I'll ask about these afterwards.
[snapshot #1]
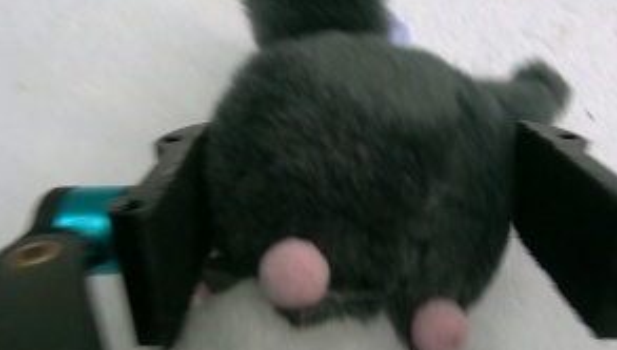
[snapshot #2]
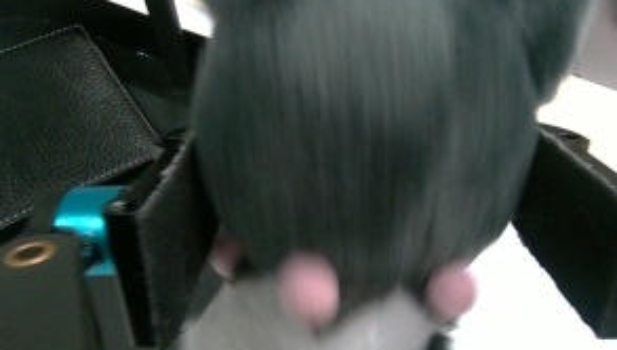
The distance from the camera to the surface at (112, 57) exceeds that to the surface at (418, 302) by 6.2 inches.
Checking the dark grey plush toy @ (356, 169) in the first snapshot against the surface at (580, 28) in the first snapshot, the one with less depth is the dark grey plush toy @ (356, 169) in the first snapshot.
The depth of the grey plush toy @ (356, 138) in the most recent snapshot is 3.0 inches.
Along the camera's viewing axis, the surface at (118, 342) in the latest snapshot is 6.8 inches out.
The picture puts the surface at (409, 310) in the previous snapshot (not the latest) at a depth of 3.1 inches.
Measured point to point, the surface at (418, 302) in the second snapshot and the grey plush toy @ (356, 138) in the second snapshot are 1.3 inches apart.
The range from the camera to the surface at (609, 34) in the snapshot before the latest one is 5.9 inches.
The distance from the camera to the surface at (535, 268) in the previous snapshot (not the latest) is 4.6 inches.
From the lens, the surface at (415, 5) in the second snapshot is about 3.1 inches away.
